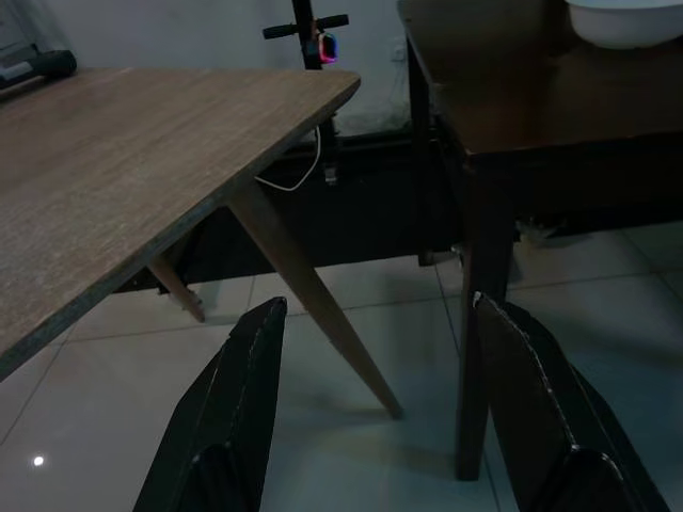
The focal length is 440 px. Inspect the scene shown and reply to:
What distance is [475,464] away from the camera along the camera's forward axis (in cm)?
75.9

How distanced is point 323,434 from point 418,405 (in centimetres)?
20.6

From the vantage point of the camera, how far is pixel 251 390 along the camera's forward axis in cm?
8.0

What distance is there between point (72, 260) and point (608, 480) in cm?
32.7

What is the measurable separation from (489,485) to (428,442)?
130 millimetres

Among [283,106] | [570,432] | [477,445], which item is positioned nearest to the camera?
[570,432]

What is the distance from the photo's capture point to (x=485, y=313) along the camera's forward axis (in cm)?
10.8

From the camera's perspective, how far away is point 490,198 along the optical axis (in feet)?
1.249

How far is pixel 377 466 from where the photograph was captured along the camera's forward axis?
84.6 centimetres

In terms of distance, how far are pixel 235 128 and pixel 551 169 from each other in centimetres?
29.4

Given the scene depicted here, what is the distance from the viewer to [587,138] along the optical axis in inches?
13.47

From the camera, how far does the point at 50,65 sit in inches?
28.15

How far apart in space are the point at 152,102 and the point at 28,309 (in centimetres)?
37.1

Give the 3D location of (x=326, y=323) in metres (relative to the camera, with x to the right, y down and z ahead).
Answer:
(-0.032, 0.103, 0.690)

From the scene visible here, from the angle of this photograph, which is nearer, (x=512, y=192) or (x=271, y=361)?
(x=271, y=361)

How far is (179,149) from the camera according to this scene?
16.57 inches

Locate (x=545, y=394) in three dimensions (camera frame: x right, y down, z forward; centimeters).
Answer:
(3.4, 2.3, 7.6)

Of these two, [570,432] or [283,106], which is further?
[283,106]

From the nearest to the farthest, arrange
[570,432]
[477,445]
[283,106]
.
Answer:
[570,432] → [283,106] → [477,445]

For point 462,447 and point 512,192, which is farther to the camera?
point 462,447

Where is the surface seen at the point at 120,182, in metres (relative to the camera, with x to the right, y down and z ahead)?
(-0.198, -0.065, 0.387)

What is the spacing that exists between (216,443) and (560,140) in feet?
1.165

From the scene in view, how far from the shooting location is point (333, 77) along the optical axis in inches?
20.14
